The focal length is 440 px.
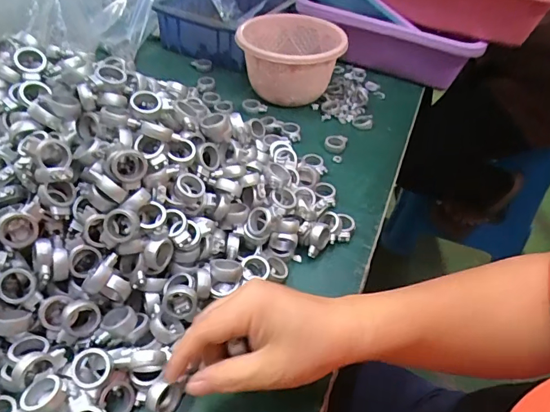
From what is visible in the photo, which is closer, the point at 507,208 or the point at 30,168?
the point at 30,168

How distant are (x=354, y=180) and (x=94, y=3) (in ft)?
1.77

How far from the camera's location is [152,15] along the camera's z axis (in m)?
0.74

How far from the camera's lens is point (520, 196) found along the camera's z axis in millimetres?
1103

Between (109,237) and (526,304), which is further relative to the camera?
(109,237)

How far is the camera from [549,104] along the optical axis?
0.88 meters

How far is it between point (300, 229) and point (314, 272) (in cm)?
4.3

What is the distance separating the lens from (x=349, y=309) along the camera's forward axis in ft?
0.97

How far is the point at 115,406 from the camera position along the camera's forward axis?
1.035 feet

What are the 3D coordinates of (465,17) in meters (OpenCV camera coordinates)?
(0.238, -0.236, 0.554)

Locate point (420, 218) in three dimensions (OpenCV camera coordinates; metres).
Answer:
(0.380, 0.033, 1.153)

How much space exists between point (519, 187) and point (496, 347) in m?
0.91

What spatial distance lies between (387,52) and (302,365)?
0.52 meters

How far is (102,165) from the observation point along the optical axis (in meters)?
0.36

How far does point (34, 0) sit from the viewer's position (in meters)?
0.66

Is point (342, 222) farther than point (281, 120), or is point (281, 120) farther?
point (281, 120)

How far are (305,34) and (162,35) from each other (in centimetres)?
26.2

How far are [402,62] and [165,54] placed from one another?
0.40 meters

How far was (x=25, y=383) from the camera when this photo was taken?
29.7cm

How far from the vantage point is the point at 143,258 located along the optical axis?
1.148 ft

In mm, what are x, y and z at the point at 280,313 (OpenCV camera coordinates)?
(3, 67, 275)

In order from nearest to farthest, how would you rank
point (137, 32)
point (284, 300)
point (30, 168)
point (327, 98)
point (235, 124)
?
1. point (284, 300)
2. point (30, 168)
3. point (235, 124)
4. point (327, 98)
5. point (137, 32)

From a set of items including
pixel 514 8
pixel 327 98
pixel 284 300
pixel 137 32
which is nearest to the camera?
pixel 284 300
